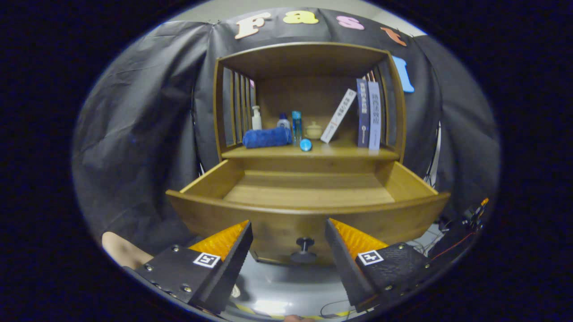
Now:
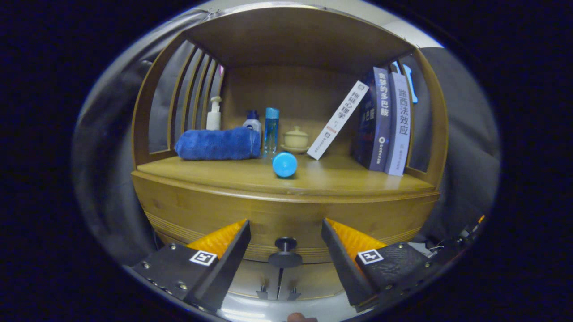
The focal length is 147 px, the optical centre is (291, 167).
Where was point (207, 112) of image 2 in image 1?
[251, 117]
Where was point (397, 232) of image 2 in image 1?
[371, 181]
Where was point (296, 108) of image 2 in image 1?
[312, 108]
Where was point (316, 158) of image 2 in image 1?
[326, 142]
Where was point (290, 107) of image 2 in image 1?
[307, 106]
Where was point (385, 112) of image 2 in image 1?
[364, 111]
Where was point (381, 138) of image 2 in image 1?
[363, 127]
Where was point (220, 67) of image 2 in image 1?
[251, 81]
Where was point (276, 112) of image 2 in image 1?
[299, 114]
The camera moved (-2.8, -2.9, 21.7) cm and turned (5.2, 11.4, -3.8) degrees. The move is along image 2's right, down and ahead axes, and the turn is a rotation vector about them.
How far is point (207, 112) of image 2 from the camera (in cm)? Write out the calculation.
In image 1: (251, 117)
Lens distortion: too large to triangulate
Estimated depth ≈ 36.7 cm
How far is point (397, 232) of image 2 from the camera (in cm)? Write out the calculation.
In image 1: (371, 181)
Lens distortion: too large to triangulate
Estimated depth ≈ 16.0 cm
